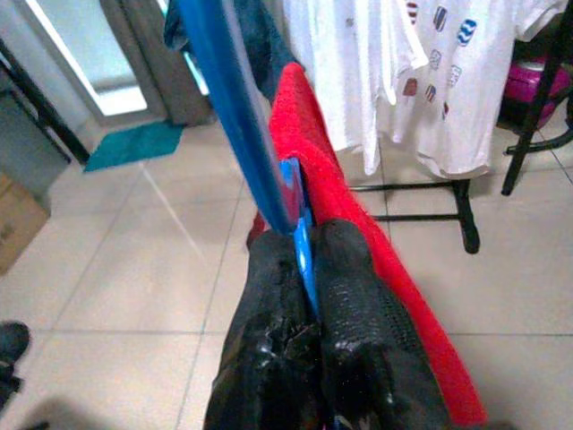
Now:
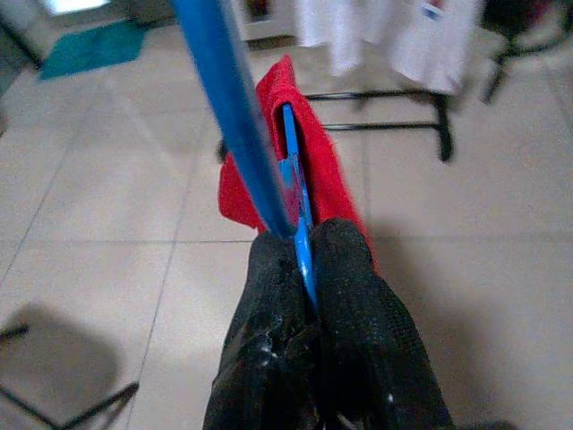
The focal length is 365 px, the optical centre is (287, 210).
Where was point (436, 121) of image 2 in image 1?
[458, 213]
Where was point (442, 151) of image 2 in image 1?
[466, 242]
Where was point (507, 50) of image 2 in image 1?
[521, 146]
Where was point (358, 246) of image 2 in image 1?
on the gripper
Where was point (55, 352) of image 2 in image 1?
out of view
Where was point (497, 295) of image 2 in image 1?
[545, 402]
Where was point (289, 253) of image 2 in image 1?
on the gripper
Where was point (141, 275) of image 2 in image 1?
[167, 368]
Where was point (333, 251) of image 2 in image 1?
on the gripper
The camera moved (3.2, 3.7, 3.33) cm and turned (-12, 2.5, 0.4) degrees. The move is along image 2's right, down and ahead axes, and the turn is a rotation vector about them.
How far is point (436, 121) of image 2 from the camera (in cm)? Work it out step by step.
Same point in image 1: (458, 213)
Lens distortion: small
With the camera's turn undone = (458, 213) rotated by (12, -2.5, -0.4) degrees = (442, 135)
Parallax in y = 135 - 121 = 14 px
Pixels from centre = 135 - 210 = -75 px
Depth = (focal length * move down - pixels from centre * move ahead) / parallax = (365 * 3.7 - (-75) * 3.33) / 14 = (1350.5 - (-249.75)) / 14 = 1600.25 / 14 = 114.3 cm
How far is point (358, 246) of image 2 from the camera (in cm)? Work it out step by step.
Same point in image 1: it moves with the camera, so can't triangulate
Depth ≈ 7.7 cm
